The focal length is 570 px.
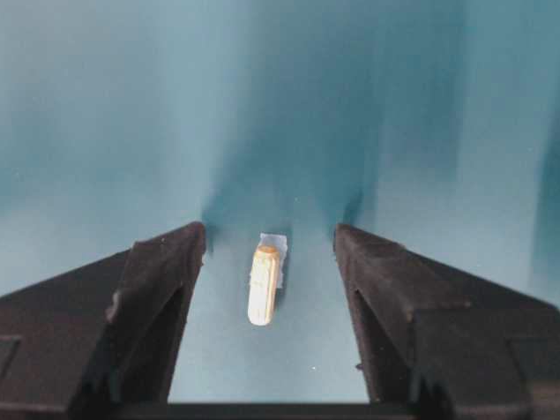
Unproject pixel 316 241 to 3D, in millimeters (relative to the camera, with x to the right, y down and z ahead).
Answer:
(12, 10, 186)

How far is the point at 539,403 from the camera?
78 millimetres

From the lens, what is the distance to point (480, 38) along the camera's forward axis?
0.164 m

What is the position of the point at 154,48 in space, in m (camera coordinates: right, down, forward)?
(-0.037, -0.047, 0.168)

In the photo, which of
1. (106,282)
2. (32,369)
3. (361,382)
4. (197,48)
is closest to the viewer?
(32,369)

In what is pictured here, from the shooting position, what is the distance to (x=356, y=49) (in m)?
0.166

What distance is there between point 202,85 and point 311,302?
0.079 metres

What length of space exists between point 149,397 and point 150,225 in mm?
81

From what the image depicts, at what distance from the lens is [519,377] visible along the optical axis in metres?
0.078

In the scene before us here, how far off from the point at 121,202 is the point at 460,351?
0.432 feet

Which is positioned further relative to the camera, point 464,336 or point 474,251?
point 474,251

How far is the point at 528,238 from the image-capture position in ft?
0.598

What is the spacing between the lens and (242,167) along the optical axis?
179mm

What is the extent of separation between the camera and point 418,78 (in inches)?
6.62

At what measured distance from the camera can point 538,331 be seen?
8.1 cm

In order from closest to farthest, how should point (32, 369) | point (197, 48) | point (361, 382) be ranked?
point (32, 369), point (197, 48), point (361, 382)

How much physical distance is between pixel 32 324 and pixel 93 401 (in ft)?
0.046

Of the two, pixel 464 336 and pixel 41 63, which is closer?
pixel 464 336

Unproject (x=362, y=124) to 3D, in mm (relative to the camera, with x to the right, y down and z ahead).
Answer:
(25, -26, 173)

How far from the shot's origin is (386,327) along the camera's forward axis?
0.363 feet

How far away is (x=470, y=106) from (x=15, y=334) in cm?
13.9
